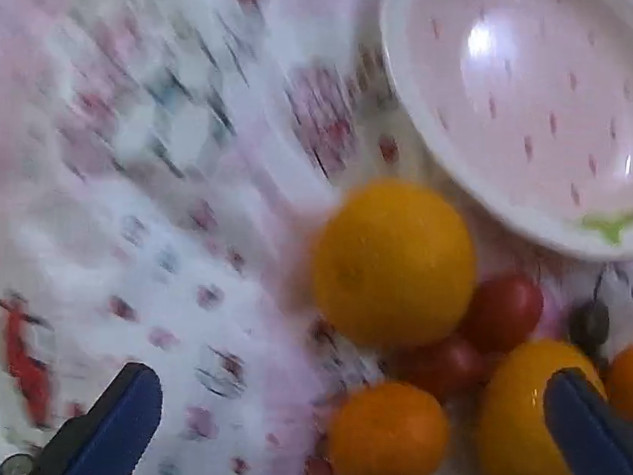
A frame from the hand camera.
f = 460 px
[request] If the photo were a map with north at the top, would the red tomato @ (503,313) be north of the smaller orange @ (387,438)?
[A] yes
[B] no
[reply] A
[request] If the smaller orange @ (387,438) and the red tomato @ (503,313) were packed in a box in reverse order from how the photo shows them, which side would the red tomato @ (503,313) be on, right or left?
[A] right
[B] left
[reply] B
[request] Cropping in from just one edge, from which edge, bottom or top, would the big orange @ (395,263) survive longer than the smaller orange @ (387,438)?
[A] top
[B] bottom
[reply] B
